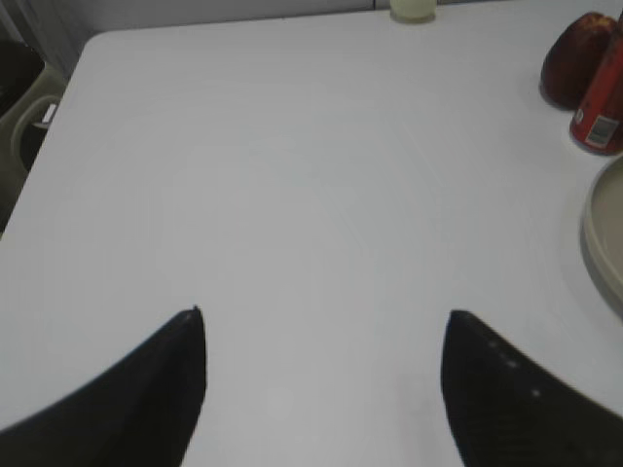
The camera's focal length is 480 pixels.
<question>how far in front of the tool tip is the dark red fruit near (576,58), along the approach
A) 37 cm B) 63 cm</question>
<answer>A</answer>
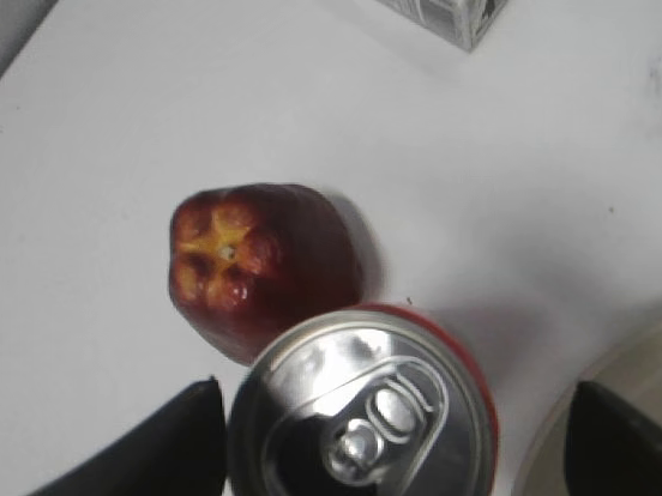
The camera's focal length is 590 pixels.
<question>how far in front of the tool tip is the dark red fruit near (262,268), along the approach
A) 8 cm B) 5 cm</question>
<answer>A</answer>
